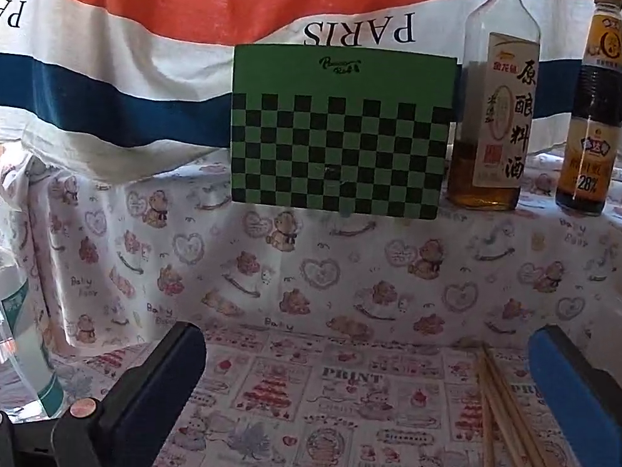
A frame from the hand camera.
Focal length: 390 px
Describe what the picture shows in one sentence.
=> A green and black checkered box and labelled bottles stand on a raised ledge, with some thin wooden sticks lying in front and a gripper's dark jaws at the bottom.
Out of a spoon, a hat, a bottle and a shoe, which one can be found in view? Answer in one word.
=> Bottle
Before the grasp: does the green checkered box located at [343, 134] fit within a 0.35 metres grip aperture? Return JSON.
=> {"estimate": true}
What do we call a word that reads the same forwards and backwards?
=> It is called a palindrome.
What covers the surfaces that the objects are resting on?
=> Pink and white printed cloth
